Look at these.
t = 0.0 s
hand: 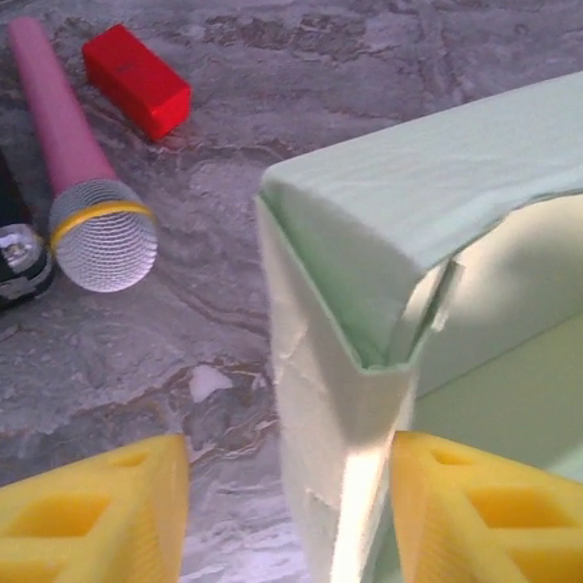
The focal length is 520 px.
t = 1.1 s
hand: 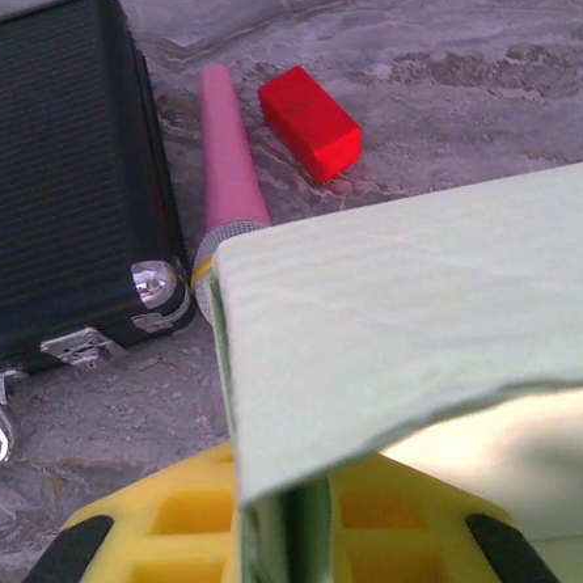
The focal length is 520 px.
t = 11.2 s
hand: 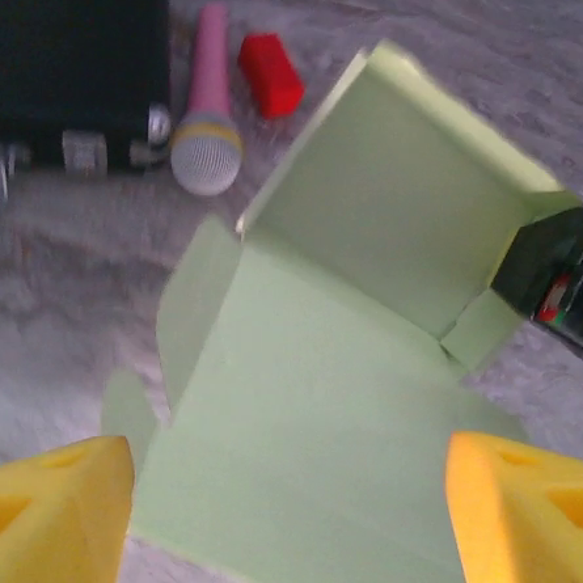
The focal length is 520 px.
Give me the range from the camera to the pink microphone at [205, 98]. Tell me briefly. 37.1 cm.
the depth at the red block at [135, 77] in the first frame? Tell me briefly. That's 29.1 cm.
